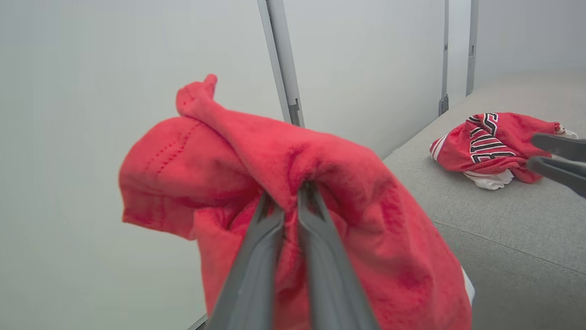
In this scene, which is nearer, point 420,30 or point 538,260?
point 538,260

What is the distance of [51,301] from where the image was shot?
43.8 cm

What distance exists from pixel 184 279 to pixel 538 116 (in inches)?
37.40

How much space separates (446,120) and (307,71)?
1.429 feet

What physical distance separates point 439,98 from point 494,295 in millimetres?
1312

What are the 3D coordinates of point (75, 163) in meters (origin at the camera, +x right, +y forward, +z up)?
(-0.370, 0.429, 0.002)

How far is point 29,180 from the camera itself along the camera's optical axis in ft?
1.286

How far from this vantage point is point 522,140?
1.303 ft

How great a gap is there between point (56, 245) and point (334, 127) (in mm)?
754

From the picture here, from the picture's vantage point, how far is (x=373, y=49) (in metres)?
0.928

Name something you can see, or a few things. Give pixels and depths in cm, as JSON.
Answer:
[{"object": "striped jersey", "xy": [487, 142], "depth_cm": 41.7}]

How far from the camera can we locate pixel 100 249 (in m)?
0.478

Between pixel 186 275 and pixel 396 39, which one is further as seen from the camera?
pixel 396 39

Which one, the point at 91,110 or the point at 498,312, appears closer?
the point at 498,312

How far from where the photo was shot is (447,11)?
4.196 feet

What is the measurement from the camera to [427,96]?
51.69 inches

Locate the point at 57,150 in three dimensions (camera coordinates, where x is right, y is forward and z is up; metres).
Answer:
(-0.385, 0.410, 0.024)

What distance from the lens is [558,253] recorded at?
1.035 feet
